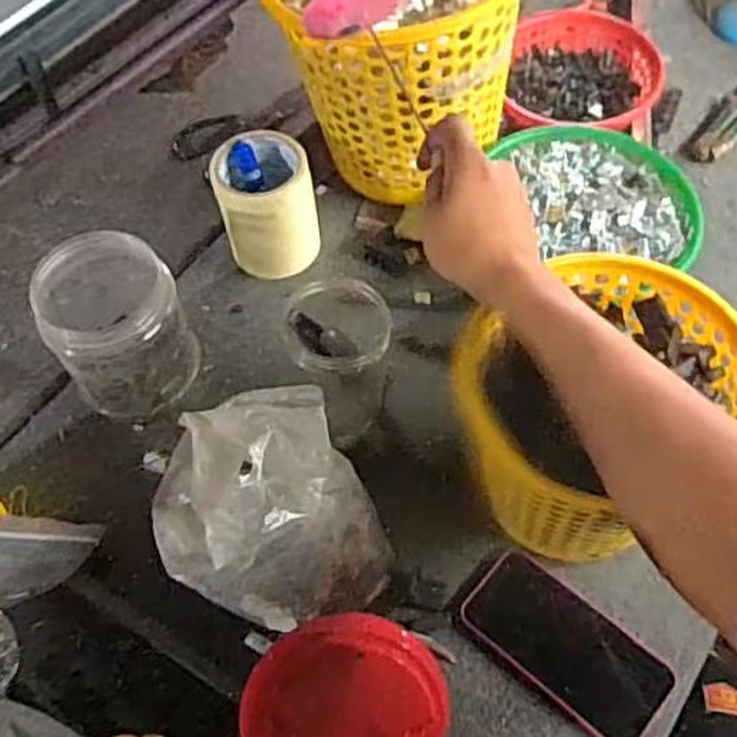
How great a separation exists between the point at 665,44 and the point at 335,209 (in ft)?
1.528

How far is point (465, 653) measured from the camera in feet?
2.028

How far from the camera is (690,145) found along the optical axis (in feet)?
2.981

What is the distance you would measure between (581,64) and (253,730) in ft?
2.644

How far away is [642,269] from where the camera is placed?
60.7cm

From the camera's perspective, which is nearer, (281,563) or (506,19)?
(281,563)

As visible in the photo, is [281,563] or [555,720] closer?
[281,563]

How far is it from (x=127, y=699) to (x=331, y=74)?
1.802 ft

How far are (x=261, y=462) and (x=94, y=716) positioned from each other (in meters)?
0.234

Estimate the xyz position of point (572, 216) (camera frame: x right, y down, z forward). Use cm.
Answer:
(19.4, -14.4, 76.2)

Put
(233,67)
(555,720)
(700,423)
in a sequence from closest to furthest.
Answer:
(700,423) → (555,720) → (233,67)

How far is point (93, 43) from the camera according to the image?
5.529ft

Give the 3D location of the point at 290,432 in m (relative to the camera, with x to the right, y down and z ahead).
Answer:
(-0.054, 0.044, 0.551)

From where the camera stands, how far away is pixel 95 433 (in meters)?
0.734

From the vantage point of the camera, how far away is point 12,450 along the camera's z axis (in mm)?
719

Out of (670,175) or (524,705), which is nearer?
(524,705)

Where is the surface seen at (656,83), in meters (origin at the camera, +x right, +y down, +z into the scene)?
(0.323, -0.319, 0.904)

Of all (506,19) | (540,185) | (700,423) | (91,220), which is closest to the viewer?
(700,423)

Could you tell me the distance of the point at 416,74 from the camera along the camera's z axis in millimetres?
702

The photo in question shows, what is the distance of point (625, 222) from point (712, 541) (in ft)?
1.328

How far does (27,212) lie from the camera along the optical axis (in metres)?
0.936

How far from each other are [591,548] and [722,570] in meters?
0.196

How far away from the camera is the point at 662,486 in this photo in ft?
1.470
